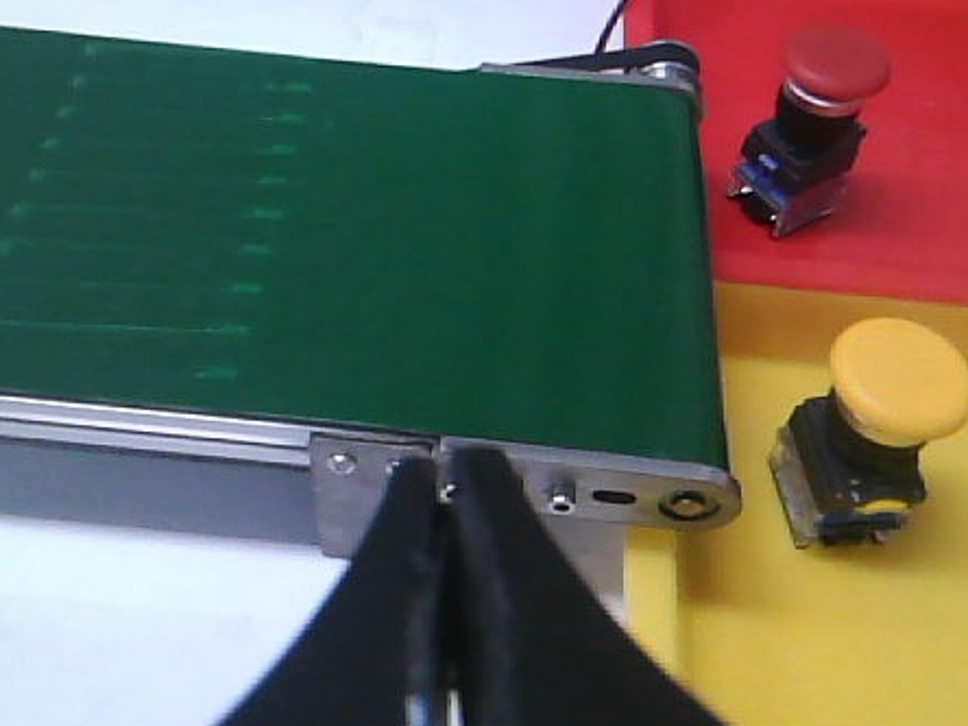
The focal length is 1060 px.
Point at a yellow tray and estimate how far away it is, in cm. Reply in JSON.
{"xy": [953, 657], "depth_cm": 31.4}
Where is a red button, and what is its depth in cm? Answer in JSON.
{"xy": [842, 64], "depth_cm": 36.8}
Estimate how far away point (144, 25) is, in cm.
49.1
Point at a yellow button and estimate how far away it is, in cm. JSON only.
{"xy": [905, 384], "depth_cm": 28.6}
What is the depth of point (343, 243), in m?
0.321
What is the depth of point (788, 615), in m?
0.320
